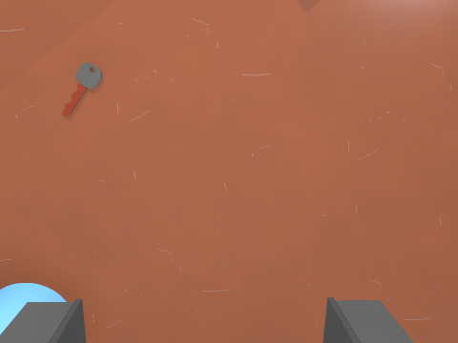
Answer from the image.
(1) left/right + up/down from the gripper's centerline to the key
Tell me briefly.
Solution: Slide 0.099 m to the left and 0.070 m up.
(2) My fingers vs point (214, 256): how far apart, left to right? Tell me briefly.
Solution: About 0.007 m to the right.
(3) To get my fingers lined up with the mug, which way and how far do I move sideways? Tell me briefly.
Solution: Close to 0.165 m to the left.
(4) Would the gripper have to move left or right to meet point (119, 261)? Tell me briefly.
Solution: Left!
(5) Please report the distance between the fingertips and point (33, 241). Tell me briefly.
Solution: Estimated at 0.247 m.
